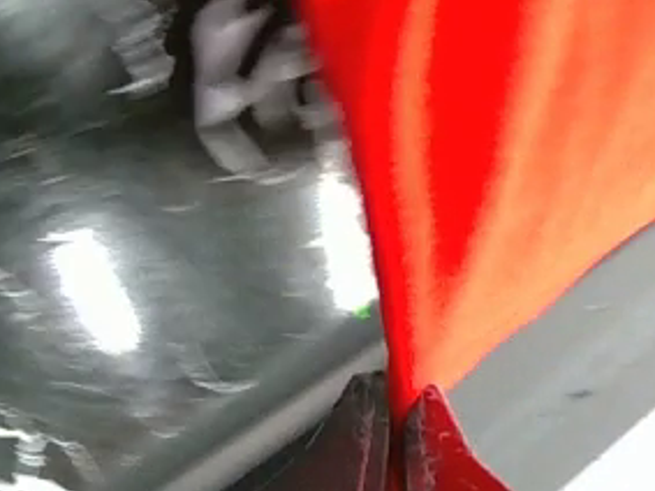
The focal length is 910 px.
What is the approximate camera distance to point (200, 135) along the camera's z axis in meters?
0.156

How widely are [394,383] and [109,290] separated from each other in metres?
0.057

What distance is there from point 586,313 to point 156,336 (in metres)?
0.156

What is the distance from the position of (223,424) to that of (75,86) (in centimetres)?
9.1

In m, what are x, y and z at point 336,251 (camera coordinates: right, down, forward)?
(0.002, 0.001, 0.194)

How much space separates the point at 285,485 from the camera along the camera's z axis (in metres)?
0.095

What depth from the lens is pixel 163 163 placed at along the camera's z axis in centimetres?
15.4

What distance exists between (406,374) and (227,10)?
6.4cm

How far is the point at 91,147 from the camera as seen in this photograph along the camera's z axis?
14.4 cm

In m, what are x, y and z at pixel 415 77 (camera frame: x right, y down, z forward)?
(0.016, -0.029, 0.159)

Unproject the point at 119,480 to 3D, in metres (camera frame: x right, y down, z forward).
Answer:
(-0.043, 0.049, 0.189)

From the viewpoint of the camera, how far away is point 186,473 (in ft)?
0.665

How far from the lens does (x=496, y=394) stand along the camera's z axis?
0.885 ft

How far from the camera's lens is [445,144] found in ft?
0.554

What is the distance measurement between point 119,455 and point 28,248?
0.057m

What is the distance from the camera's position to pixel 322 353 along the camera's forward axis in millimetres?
211

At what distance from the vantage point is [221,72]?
0.498 feet
